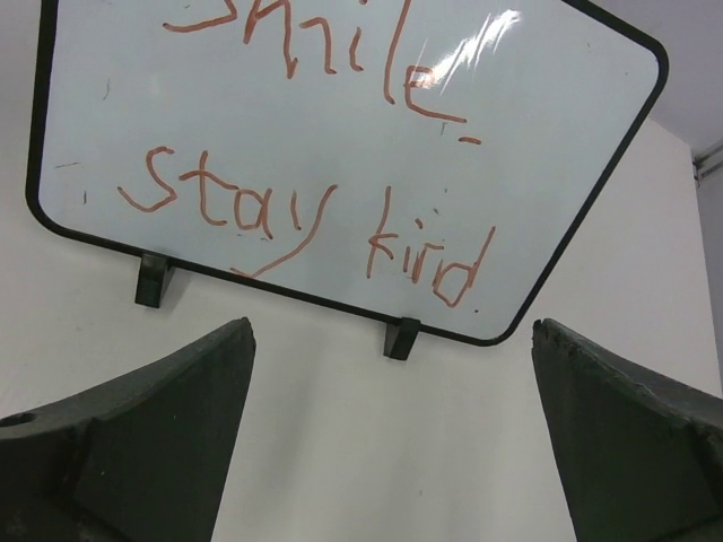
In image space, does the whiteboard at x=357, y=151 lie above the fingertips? yes
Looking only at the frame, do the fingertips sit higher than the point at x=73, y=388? yes
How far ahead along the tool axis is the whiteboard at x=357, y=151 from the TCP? 13.3 cm
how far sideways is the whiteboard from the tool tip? left by 1.9 cm
